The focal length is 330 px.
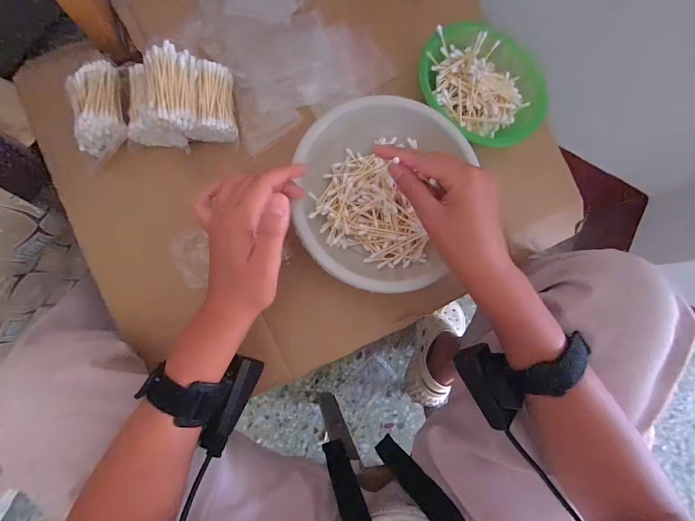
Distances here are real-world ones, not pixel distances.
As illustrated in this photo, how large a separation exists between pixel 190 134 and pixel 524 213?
408 mm

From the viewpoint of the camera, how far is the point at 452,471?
37.3 cm

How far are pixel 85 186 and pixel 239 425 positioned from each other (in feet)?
2.04

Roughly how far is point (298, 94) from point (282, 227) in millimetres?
230

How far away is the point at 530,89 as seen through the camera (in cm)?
40.4

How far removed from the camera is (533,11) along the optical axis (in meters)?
0.58

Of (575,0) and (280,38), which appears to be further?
(575,0)

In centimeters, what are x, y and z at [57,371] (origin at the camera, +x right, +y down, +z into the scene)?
(-24.0, 9.2, 27.2)

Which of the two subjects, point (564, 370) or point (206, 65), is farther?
point (206, 65)

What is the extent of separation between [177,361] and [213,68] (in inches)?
11.51

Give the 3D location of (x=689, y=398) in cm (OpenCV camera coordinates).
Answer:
(93.2, 37.6, 89.4)

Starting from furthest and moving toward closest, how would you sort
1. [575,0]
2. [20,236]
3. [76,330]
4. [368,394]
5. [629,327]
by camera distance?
[368,394] → [575,0] → [20,236] → [76,330] → [629,327]

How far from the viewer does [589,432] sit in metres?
0.28

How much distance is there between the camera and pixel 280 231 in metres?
0.24

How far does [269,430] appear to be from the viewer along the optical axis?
2.515 feet

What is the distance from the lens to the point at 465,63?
39.9 cm

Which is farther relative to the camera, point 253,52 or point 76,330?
point 253,52

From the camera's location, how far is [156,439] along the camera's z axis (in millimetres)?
265

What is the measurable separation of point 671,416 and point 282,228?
120.4 cm

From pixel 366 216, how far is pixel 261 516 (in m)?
0.33

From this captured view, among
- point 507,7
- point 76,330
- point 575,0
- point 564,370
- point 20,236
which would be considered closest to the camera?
point 564,370

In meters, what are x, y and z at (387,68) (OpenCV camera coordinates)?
(0.050, -0.238, 0.407)

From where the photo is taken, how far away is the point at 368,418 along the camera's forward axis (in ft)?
2.56
